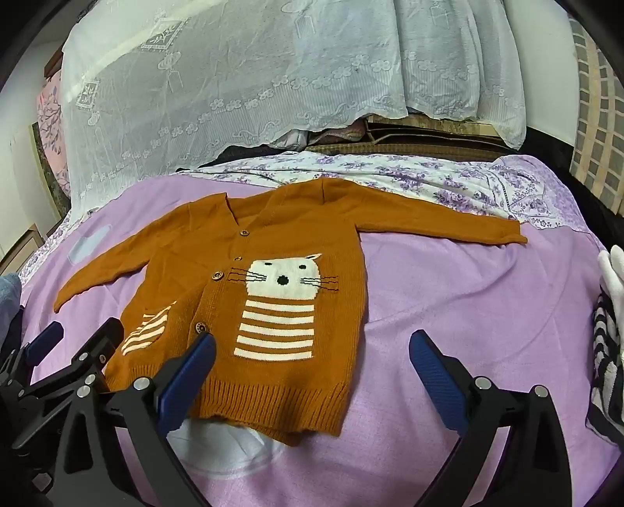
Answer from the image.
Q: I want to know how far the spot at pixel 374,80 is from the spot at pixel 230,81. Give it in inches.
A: 16.9
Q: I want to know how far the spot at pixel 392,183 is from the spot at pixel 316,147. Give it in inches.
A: 13.3
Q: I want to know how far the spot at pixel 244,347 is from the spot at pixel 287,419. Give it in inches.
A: 3.0
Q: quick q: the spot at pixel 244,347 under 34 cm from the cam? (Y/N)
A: Y.
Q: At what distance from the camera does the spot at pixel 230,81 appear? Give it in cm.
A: 54.4
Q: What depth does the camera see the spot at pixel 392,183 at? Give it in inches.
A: 16.2
